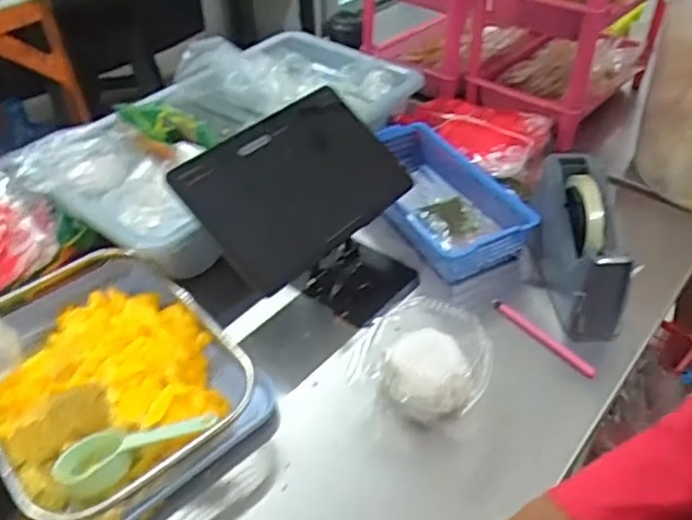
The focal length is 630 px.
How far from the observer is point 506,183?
0.82 m

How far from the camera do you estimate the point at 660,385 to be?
1.27 m

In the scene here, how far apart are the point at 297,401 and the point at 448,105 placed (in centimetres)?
51.2

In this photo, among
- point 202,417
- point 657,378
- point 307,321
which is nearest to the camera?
point 202,417

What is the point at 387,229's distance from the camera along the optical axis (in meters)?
0.81

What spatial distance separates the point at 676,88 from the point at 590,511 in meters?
0.61

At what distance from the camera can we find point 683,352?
4.344 feet

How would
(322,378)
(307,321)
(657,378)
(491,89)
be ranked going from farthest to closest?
1. (657,378)
2. (491,89)
3. (307,321)
4. (322,378)

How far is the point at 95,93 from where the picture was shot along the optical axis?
221.4 centimetres

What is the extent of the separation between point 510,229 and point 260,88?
0.35 metres

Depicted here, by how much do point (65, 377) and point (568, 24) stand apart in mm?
777

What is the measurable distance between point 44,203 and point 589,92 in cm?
73.1

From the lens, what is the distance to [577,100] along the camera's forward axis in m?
0.88

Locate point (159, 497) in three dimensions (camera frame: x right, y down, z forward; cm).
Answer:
(-15.9, 20.3, 53.9)

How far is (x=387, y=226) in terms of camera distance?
0.81 m

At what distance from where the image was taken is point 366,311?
71.0 cm

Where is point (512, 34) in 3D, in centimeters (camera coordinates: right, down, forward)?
(28.0, -38.0, 106.4)

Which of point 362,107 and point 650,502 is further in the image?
point 362,107

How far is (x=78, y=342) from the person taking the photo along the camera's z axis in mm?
601

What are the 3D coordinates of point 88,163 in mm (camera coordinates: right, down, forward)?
(-322, -121, 791)

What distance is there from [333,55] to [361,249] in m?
0.35

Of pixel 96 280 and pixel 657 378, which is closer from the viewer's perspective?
pixel 96 280
